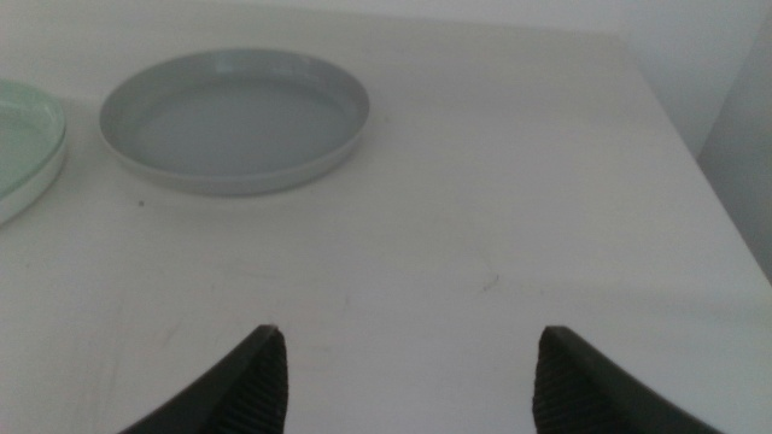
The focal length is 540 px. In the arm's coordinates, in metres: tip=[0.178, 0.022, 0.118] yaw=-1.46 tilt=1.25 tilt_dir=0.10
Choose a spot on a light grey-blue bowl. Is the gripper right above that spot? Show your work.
Light grey-blue bowl: pixel (234, 116)
Spot straight below the gripper: below the image
Gap right in the image ≈ -0.118 m
Gap up in the image ≈ 0.295 m
Image right, in the arm's axes = (cos(yaw), sin(yaw)) = (cos(-1.46), sin(-1.46)) = (0.111, -0.994)
Image up, in the arm's axes = (-sin(yaw), cos(yaw)) = (0.994, 0.111)
Move = gap right × image right + gap up × image up = -0.118 × (0.111, -0.994) + 0.295 × (0.994, 0.111) = (0.280, 0.150) m
Goal = tip + move = (0.178, 0.022) + (0.280, 0.150) = (0.458, 0.172) m
Distance to move = √(0.280² + 0.150²) = 0.318 m
Lined up (within 0.02 m)? 0.318 ≥ 0.02, so no
